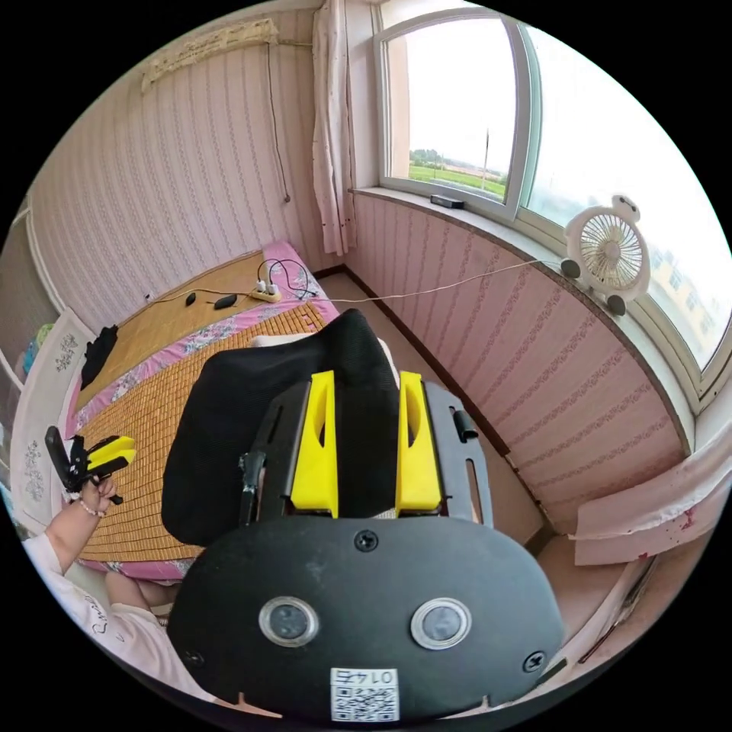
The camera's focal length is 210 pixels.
Is point [422, 454] nearer the camera than point [425, 526], or is it the reverse?
Answer: Point [425, 526].
Depth of point [362, 560] from the viewer?
Answer: Approximately 39 millimetres.
How far is point [299, 550] from me, looking through this camera?
Answer: Approximately 40 millimetres.
Please tell me the depth of point [395, 550] as seen from the camera.
Answer: Approximately 41 millimetres.
Is point [380, 547] out past 73 millimetres from the camera? (Y/N)
Answer: N.
Measure the straight-line distance from point [380, 547] to point [395, 550].
Answer: Approximately 4 millimetres.
